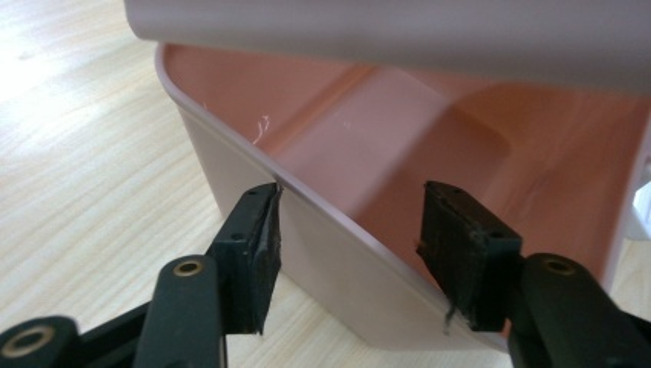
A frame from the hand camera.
### Distance of the spot at (22, 223) from the lens in cm? Roughly is fine. Leave out the unit.
20

### What distance is there between the spot at (22, 223) and the spot at (155, 135) in cm? Roughly is fine. Leave out the unit.
9

### How far is the spot at (301, 157) from the spot at (364, 195) in cm? Roughly is fine. Leave out the unit.
5

### the depth at the spot at (301, 157) in cm? Roughly is fine. Leave out the unit.
24

### What's the depth of the spot at (155, 135) in this frame in cm? Roughly is fine. Leave out the unit.
24

